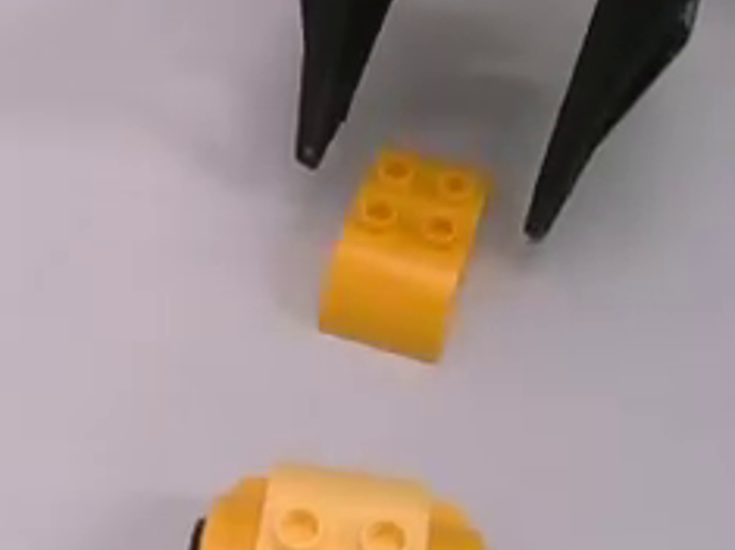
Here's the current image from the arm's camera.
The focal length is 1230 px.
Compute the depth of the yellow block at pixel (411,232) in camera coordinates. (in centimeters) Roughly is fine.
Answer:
It's roughly 30 cm from the lens.
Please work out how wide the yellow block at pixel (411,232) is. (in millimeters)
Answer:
Somewhere near 30 mm.
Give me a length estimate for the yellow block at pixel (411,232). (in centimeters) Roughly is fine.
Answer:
Somewhere around 5 cm.
